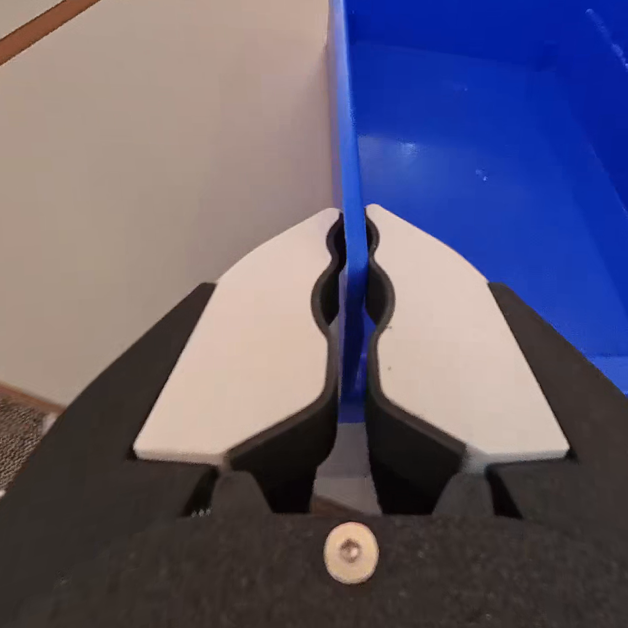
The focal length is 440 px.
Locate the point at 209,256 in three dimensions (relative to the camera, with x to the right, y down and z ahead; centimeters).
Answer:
(-4.7, -3.0, 21.4)

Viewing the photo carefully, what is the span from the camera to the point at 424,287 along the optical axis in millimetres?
92

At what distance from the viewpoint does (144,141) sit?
0.796ft

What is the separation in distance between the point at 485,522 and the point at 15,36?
1.219ft

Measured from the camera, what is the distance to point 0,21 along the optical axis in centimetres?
28.6

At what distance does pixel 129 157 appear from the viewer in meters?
0.236

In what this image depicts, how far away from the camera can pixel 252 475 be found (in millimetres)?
71

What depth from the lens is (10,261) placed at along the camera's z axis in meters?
0.203

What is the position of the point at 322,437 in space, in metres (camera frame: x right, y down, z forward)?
(0.002, 0.019, 0.076)

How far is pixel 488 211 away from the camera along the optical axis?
0.783 ft

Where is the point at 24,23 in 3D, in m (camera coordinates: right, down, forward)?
(-0.191, -0.196, 0.288)

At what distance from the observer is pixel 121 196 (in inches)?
8.84

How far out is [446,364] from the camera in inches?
3.02
